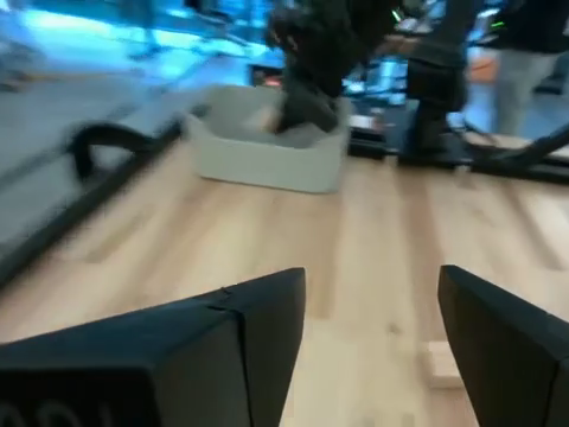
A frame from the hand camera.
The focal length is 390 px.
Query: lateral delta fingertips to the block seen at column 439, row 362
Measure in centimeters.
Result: right 6.2cm
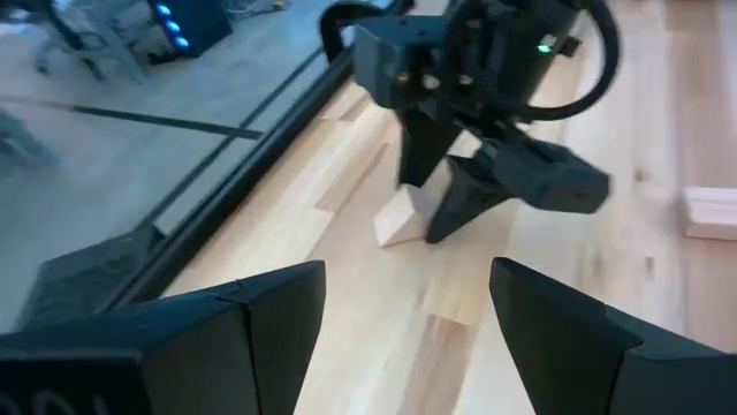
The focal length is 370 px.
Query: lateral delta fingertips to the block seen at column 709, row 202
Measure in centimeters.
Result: right 19.3cm
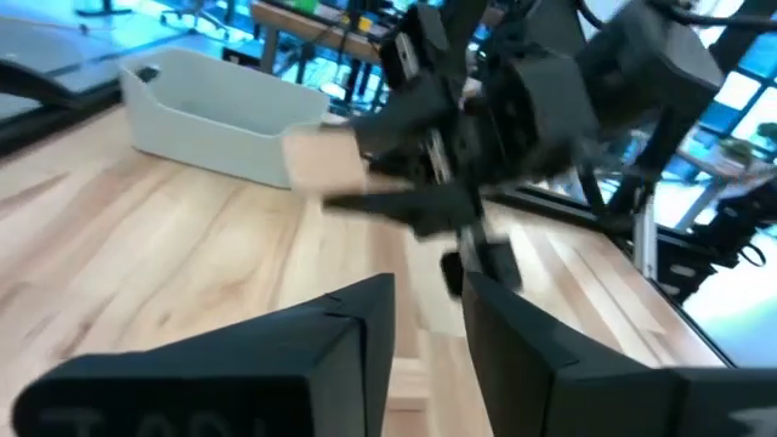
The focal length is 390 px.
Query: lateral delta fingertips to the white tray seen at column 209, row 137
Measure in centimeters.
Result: left 19.3cm
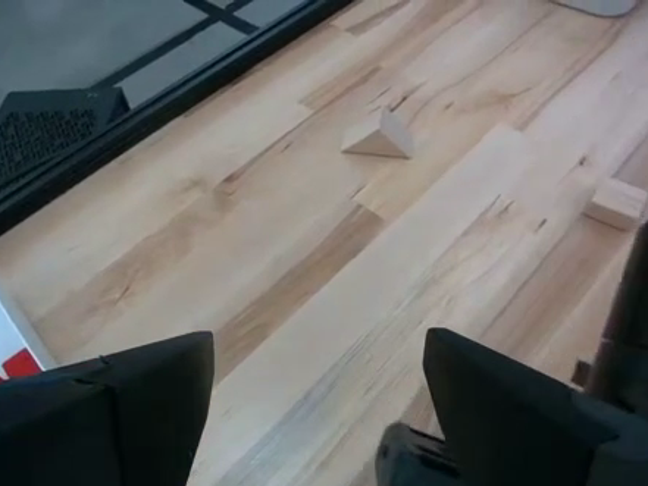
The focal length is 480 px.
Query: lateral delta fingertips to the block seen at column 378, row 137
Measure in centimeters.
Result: right 7.3cm
